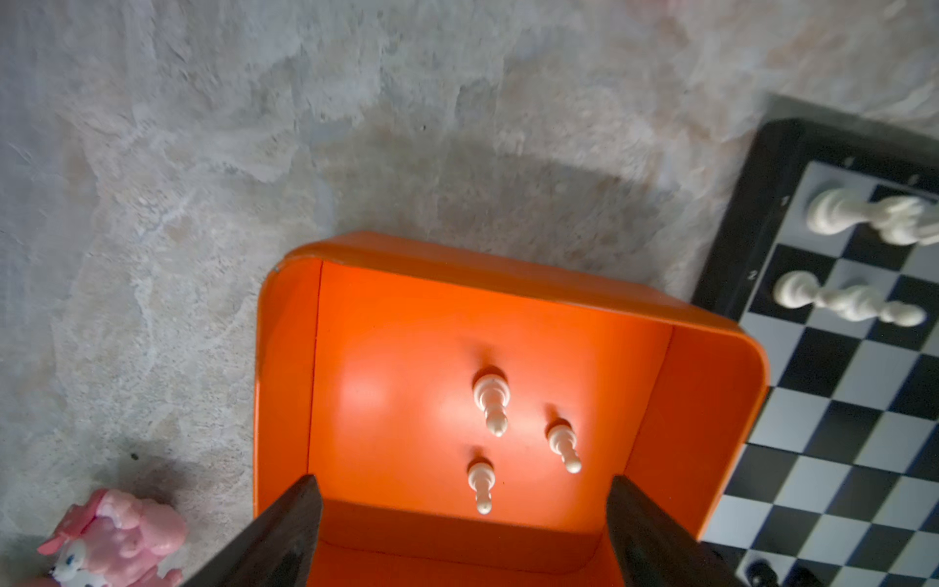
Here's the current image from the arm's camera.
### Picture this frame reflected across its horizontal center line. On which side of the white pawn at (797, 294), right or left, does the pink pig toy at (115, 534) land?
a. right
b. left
b.

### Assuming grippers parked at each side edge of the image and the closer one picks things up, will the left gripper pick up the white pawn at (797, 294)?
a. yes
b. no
b.

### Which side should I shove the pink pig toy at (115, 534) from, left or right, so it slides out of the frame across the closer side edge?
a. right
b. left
a.

